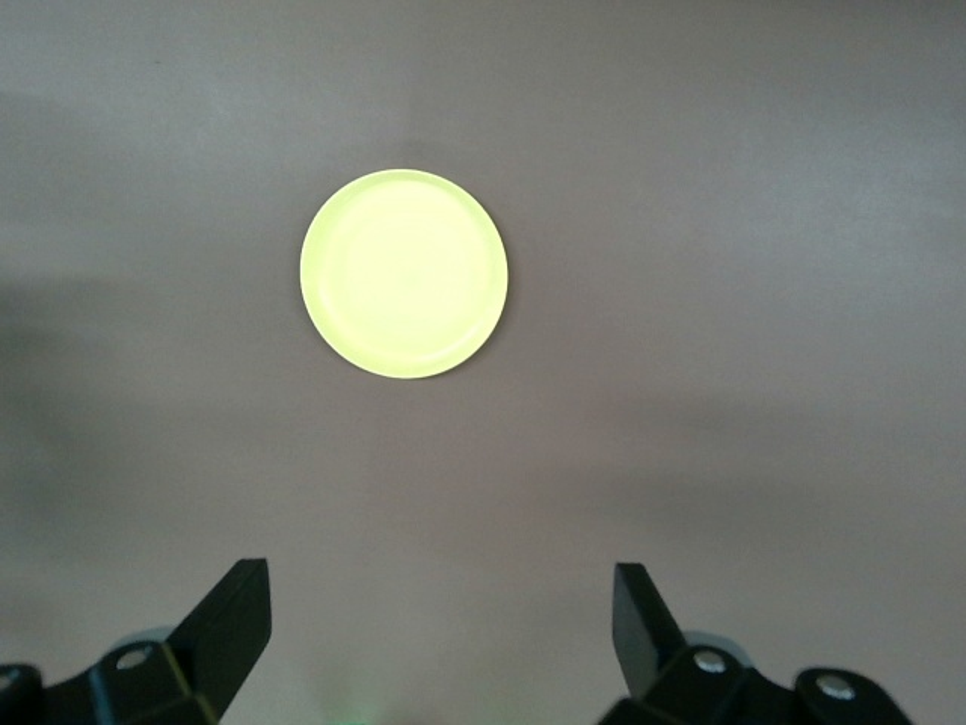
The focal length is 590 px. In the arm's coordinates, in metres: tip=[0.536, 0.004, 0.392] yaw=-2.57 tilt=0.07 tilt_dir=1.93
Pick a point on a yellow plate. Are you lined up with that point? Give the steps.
Yellow plate: at (406, 272)
Going straight down, the gripper lands at: (477, 352)
Offset right in the image ~ -0.063 m
Offset up in the image ~ 0.074 m
Image right, in the arm's axes = (cos(yaw), sin(yaw)) = (cos(-2.57), sin(-2.57)) = (-0.841, -0.541)
Image up, in the arm's axes = (-sin(yaw), cos(yaw)) = (0.541, -0.841)
Move = offset right * image right + offset up * image up = -0.063 * (-0.841, -0.541) + 0.074 * (0.541, -0.841) = (0.093, -0.028) m
Target = tip + move = (0.536, 0.004) + (0.093, -0.028) = (0.629, -0.024) m
Distance to move = sqrt(0.093**2 + (-0.028)**2) = 0.097 m
Lined up (within 0.02 m)? 0.097 >= 0.02, so no
